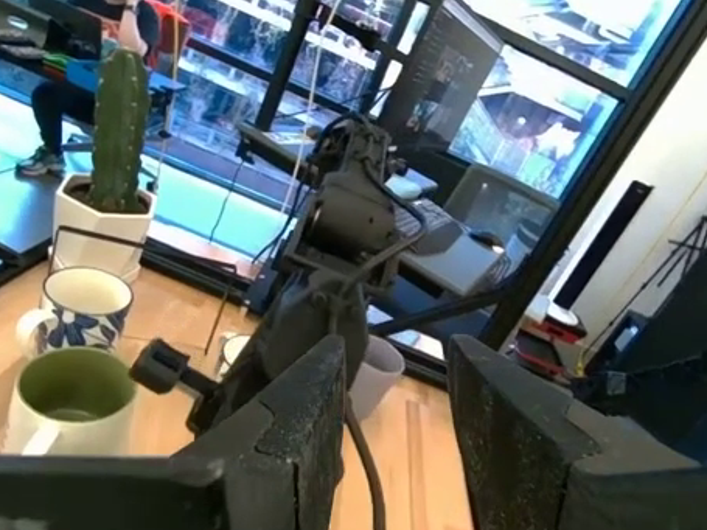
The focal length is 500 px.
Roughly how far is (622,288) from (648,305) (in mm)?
201

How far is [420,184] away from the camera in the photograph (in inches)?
65.57

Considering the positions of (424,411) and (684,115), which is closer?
(424,411)

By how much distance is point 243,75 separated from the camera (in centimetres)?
333.3

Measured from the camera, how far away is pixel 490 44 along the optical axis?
142.3 centimetres

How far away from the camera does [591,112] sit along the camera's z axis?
3.335m

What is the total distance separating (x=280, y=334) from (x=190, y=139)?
3.546 meters

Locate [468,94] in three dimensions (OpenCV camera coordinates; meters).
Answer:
(0.339, -0.507, 1.492)

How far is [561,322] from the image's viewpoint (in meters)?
3.096

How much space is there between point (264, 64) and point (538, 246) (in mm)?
2937

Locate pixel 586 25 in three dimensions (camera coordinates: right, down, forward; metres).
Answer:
(1.495, -1.538, 3.223)

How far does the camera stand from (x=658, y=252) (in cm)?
304.2

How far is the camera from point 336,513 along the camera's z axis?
59.4cm

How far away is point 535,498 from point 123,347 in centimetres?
68.3

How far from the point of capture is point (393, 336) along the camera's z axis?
992mm

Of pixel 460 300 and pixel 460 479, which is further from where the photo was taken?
pixel 460 300

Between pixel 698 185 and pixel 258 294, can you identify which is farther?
pixel 698 185

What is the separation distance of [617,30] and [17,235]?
3.611 metres

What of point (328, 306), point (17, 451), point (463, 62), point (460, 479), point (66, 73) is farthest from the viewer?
point (66, 73)

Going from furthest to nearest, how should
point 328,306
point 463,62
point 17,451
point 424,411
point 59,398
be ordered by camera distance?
point 463,62 > point 424,411 > point 59,398 > point 17,451 > point 328,306

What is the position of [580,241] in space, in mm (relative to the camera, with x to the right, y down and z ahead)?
(1408, -146, 3133)

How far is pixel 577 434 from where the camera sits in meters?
0.064

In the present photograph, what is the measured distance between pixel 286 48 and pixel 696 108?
8.131 feet
